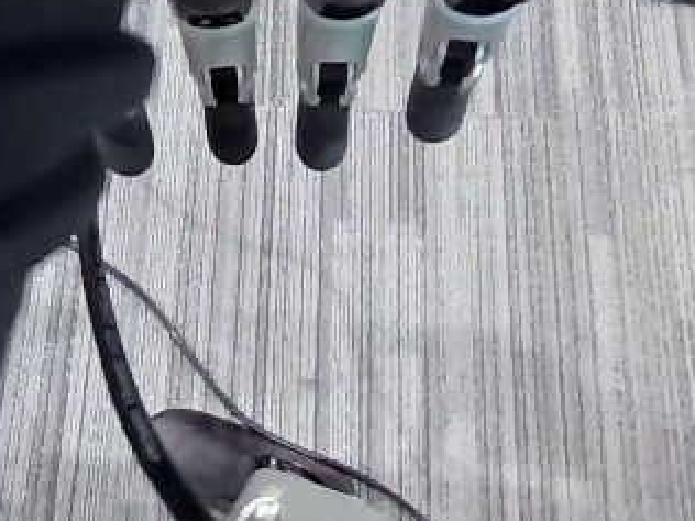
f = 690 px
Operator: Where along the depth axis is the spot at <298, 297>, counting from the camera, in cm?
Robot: 62.6 cm
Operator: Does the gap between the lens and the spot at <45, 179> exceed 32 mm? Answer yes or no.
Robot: yes
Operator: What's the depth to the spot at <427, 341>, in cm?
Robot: 63.7 cm
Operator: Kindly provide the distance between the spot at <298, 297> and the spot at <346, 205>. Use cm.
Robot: 9.9 cm
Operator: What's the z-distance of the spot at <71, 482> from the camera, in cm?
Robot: 56.7 cm
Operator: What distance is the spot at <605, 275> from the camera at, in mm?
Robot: 676 mm
